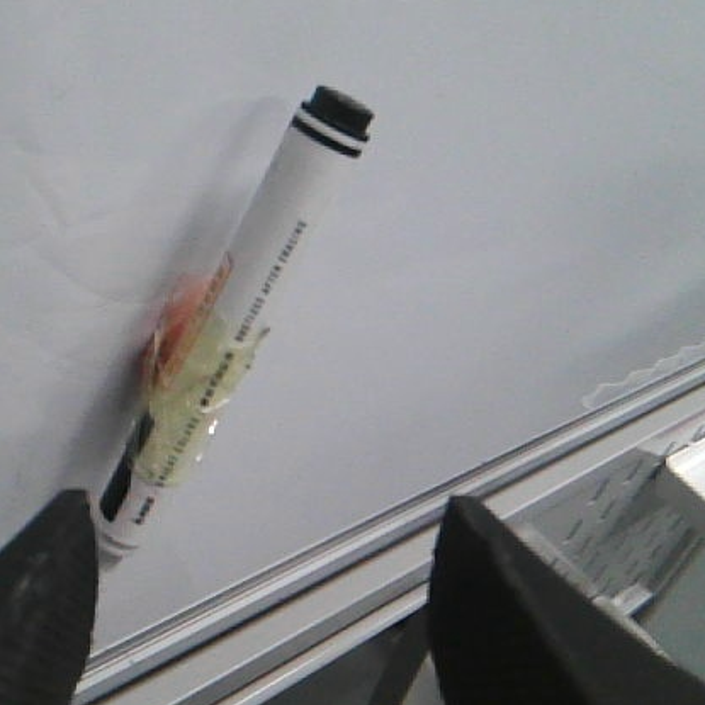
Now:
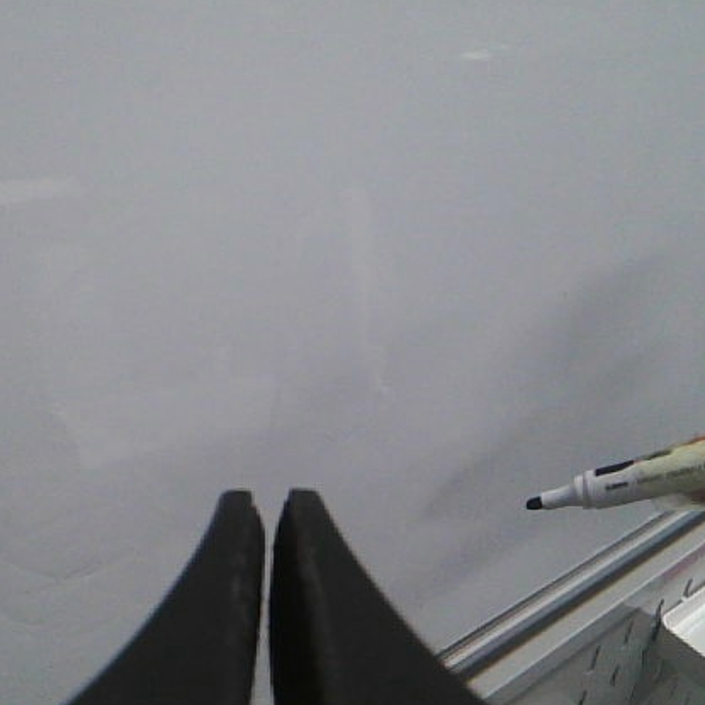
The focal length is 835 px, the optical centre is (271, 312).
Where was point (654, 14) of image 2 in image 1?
out of view
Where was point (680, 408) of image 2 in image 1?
out of view
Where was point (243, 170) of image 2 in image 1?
out of view
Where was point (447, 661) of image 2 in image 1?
[481, 479]
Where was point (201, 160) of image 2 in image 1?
out of view
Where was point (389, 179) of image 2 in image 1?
out of view
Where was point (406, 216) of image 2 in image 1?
out of view
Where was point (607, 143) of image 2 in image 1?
out of view
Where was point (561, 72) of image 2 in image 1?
out of view
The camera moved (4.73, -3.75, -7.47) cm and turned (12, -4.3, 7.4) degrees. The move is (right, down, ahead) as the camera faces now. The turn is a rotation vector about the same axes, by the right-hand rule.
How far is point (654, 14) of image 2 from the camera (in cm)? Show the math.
Same point in image 1: out of view, so can't triangulate
Estimated depth ≈ 33.2 cm
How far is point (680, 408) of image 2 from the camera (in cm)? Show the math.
Same point in image 1: out of view, so can't triangulate
Estimated depth ≈ 48.1 cm
